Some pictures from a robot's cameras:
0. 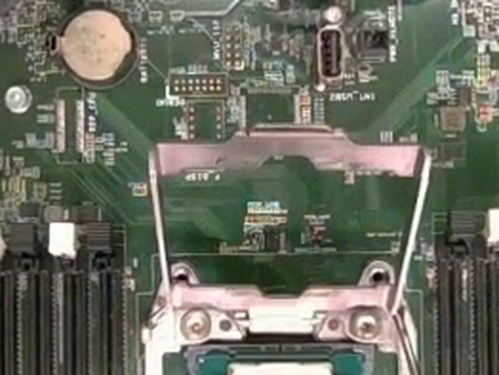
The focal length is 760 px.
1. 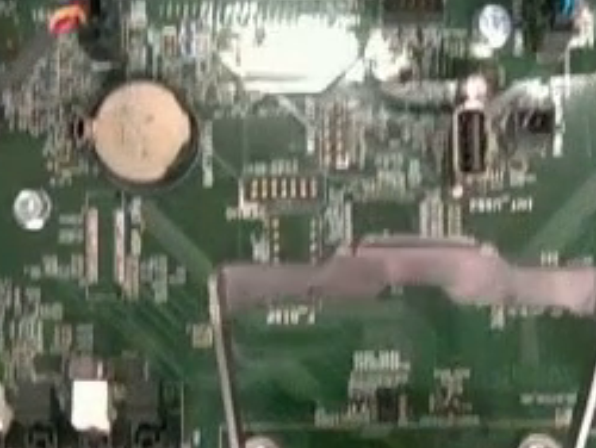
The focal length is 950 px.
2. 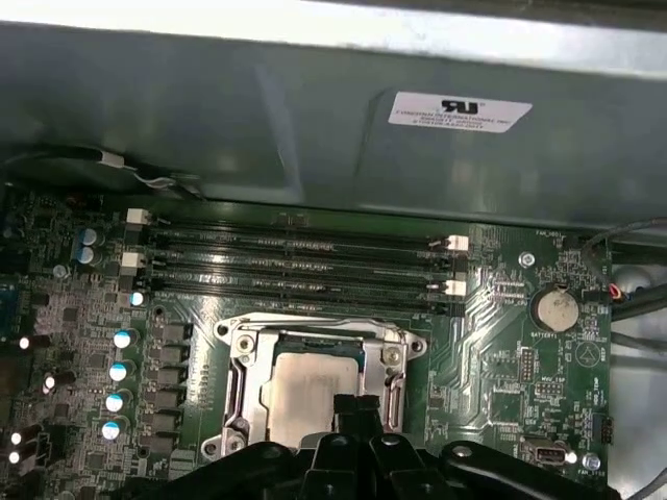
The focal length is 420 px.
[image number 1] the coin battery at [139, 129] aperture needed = 2.3 centimetres
